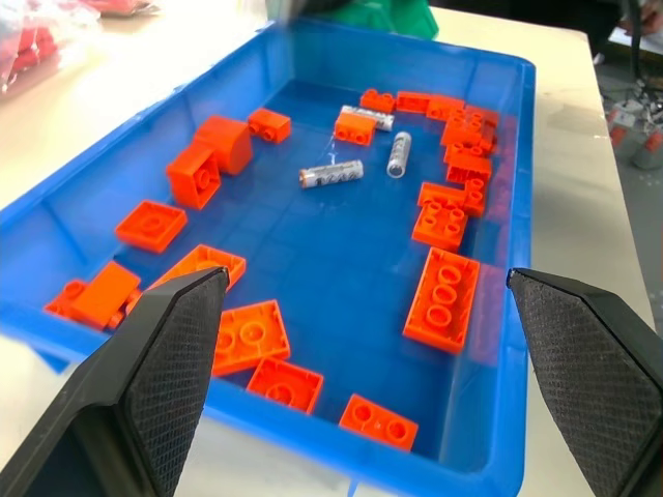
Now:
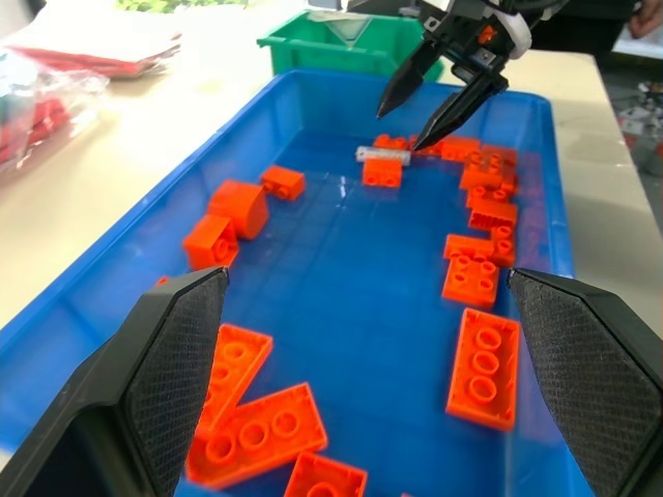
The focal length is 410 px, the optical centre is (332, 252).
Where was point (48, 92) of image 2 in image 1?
[36, 18]
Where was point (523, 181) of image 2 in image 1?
[501, 142]
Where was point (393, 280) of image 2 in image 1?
[366, 220]
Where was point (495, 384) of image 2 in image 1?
[451, 313]
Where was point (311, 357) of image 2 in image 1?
[282, 282]
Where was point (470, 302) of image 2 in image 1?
[437, 244]
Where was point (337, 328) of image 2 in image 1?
[309, 259]
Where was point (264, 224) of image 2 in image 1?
[248, 162]
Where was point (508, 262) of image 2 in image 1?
[477, 211]
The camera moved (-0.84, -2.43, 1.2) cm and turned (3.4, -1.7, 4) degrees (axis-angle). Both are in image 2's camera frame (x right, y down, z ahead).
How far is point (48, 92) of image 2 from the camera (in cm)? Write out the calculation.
Match in image 1: (36, 18)
Lens distortion: too large to triangulate
Depth by eye ≈ 39.6 cm
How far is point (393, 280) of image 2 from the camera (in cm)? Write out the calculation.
Match in image 1: (366, 220)
Lens distortion: small
Corrected for the turn = (366, 220) rotated by (-3.4, 1.7, -4) degrees = (377, 242)
Shift in y = 242 − 280 = -38 px
Pixels from centre = 242 − 252 = -10 px
Depth = (focal length × move down − pixels from centre × move ahead) / shift = (410 × (-2.43) − (-10) × 1.2) / (-38) = (-996.3 − (-12)) / (-38) = -984.3 / (-38) = 25.9 cm
